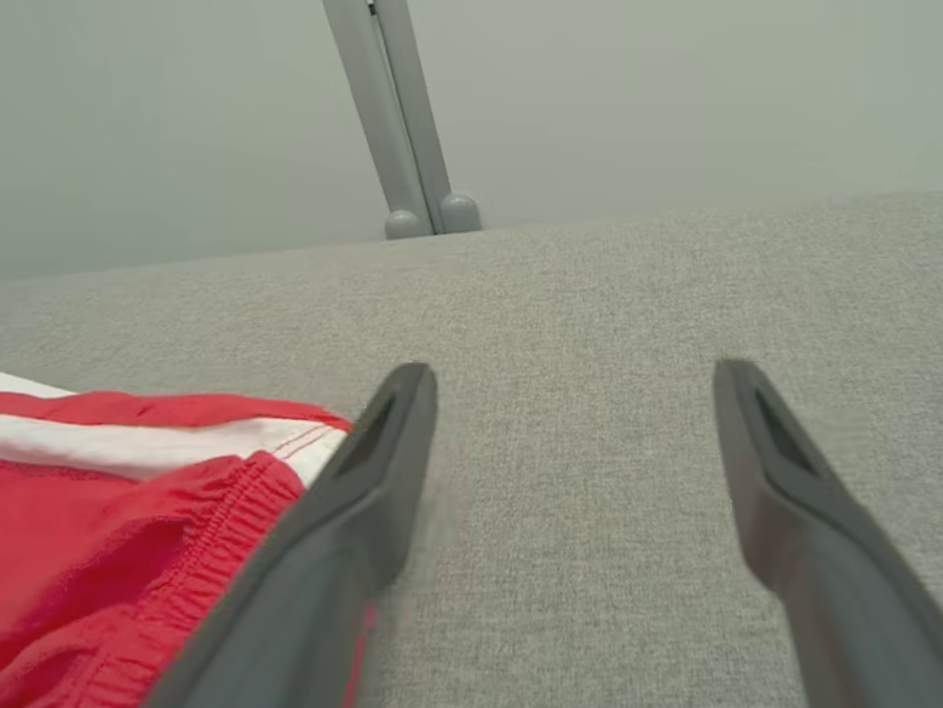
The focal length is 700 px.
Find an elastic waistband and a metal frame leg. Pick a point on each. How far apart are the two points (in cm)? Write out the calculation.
Elastic waistband: at (194, 544), depth ≈ 20.9 cm
Metal frame leg: at (365, 14), depth ≈ 61.6 cm
Gap in the image plane ≈ 34.6 cm
Depth gap = 61.6 − 20.9 = 40.7 cm
Total distance = √(gap in the image plane² + depth gap²) = √(34.6² + 40.7²) = 53.4 cm
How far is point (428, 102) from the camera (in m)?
0.67
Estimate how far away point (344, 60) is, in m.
0.64
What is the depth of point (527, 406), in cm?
26.8
